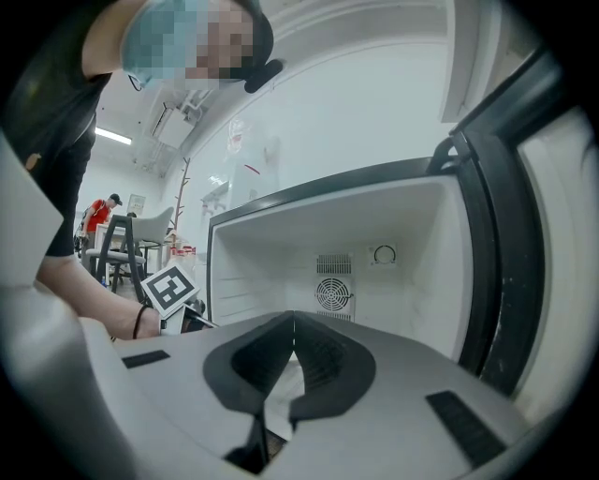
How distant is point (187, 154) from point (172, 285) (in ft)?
10.888

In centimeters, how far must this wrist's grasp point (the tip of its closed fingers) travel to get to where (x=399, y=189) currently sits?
14.5

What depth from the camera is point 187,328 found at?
0.140 m

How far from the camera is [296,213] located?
0.608 ft

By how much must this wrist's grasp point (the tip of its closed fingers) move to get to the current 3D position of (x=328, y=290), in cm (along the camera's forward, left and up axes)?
(22.7, -8.2, -6.9)

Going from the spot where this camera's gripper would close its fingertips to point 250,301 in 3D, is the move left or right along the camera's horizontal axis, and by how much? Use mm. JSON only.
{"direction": "left", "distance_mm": 111}

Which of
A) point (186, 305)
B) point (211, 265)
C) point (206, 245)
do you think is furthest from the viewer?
point (206, 245)

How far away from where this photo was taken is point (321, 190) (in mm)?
151

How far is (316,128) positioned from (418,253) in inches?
33.34

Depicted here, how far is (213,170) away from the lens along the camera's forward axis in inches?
49.58

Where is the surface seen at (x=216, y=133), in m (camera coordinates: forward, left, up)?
(1.481, 1.087, 1.440)

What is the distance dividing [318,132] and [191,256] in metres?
1.154

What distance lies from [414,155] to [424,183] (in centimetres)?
58.9

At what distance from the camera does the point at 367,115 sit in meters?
0.550

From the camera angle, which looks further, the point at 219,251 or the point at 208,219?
the point at 208,219

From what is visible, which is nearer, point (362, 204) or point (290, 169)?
point (362, 204)

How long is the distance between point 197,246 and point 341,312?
0.703m

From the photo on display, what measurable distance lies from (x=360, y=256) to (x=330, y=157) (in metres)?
0.549

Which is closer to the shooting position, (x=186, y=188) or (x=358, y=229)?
(x=358, y=229)

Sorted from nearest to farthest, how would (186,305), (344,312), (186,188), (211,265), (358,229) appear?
(186,305)
(358,229)
(211,265)
(344,312)
(186,188)

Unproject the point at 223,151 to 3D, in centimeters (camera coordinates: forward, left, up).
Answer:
(123.3, 77.4, 93.1)

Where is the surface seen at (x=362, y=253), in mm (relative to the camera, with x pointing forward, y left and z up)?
(311, -151, -30)

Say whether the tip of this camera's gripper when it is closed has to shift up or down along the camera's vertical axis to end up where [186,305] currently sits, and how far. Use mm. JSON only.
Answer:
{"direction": "down", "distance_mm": 30}

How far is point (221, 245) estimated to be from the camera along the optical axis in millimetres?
280

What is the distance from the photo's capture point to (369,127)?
54.3 centimetres

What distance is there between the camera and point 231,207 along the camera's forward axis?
20.21 inches

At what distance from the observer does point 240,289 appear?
0.307 m
